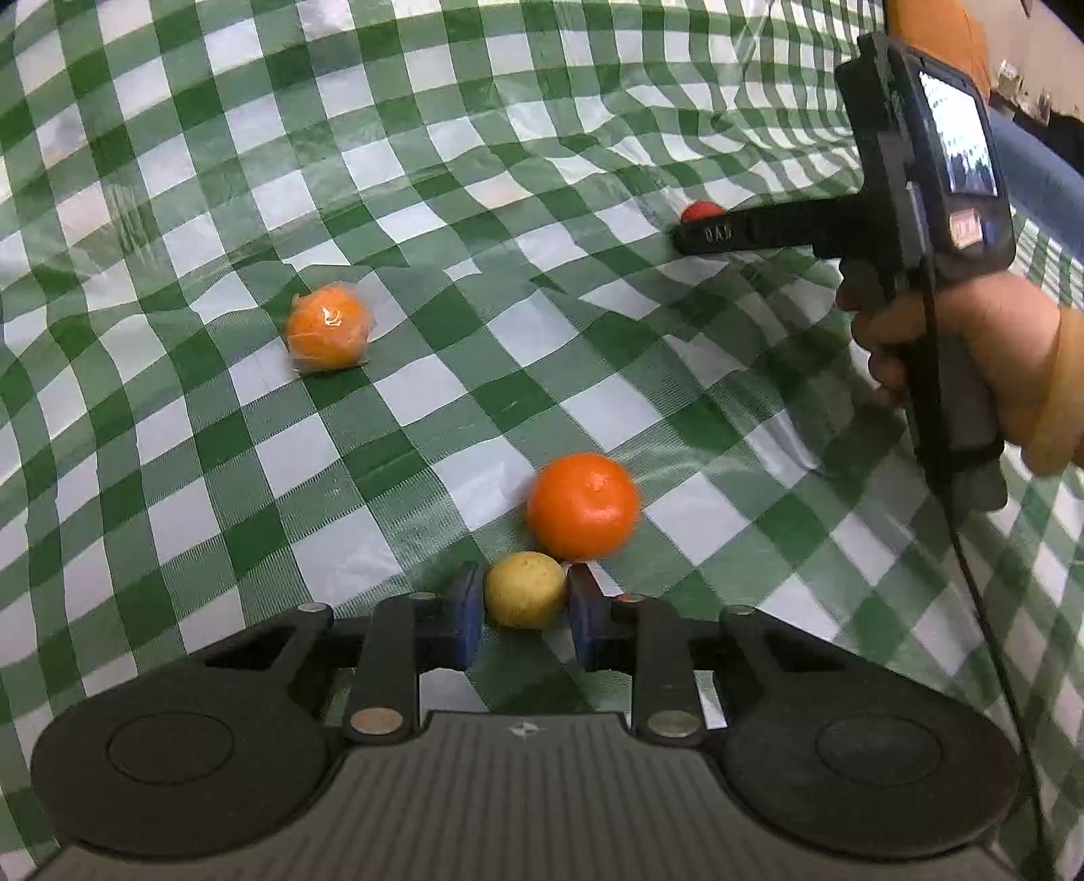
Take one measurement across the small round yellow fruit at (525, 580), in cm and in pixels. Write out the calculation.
Actual size ~ 2.4 cm
Edge pixels: (524, 629), (527, 551)
Size in pixels = sqrt((527 - 524)**2 + (629 - 551)**2) = 78 px
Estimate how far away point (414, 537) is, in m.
0.174
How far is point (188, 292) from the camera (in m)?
0.223
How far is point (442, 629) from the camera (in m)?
0.099
